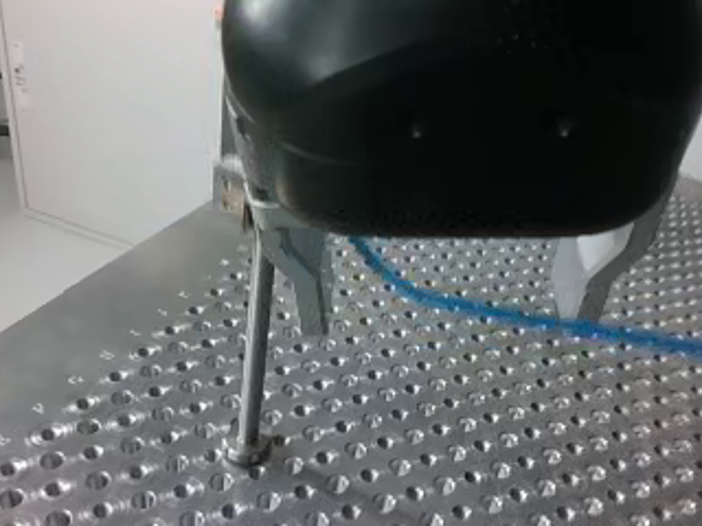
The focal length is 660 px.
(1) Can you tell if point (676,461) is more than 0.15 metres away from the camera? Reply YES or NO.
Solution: YES
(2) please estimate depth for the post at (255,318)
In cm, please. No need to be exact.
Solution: approx. 24 centimetres
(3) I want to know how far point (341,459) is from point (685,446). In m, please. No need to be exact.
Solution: approx. 0.17 metres
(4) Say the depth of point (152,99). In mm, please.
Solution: approx. 1441 millimetres
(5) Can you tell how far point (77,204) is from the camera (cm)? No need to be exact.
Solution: approx. 166 centimetres
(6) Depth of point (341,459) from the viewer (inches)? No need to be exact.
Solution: approx. 11 inches
